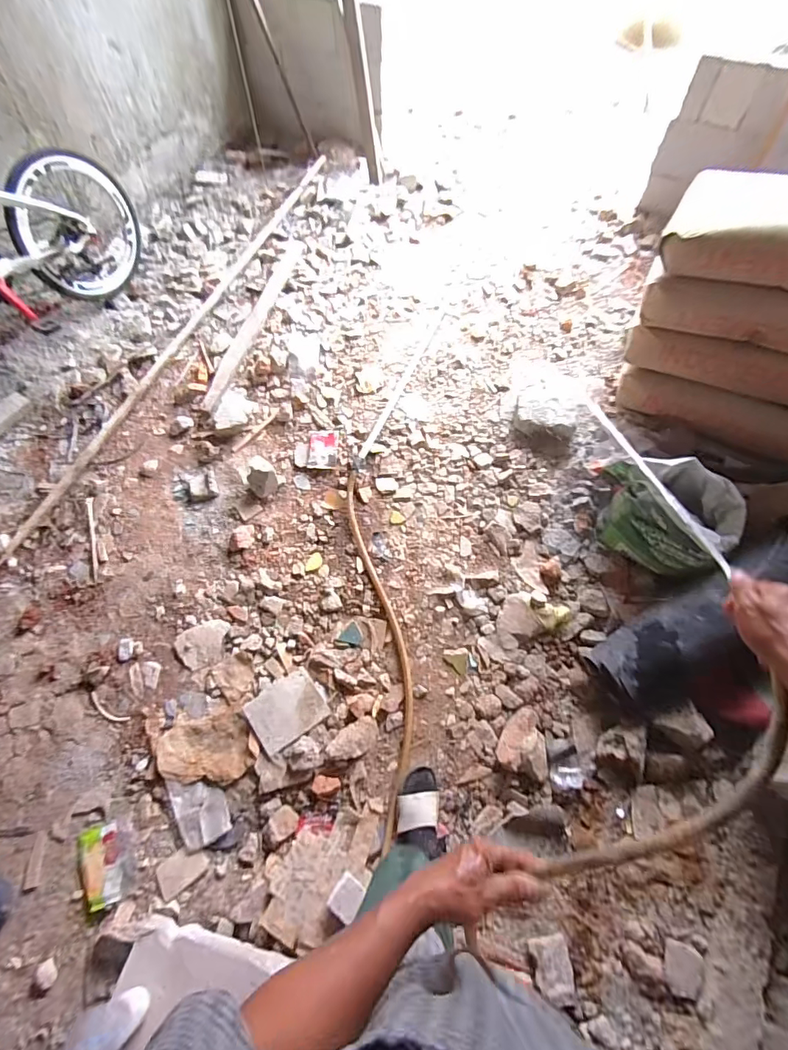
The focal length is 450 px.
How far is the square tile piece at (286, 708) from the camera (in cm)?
123.8
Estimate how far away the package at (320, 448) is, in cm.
160.0
